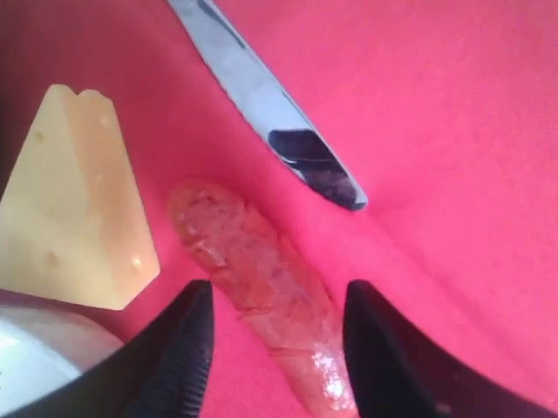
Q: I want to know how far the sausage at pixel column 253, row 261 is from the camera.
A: 13.4 cm
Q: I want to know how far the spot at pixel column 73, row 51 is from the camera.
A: 15.9 cm
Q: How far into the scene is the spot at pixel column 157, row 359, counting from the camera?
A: 7.7 cm
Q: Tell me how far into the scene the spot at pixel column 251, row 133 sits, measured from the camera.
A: 15.2 cm
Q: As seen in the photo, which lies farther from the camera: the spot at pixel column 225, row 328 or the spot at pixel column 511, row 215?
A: the spot at pixel column 225, row 328
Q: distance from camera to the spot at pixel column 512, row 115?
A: 13.6 cm
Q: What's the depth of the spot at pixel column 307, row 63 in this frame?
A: 14.6 cm
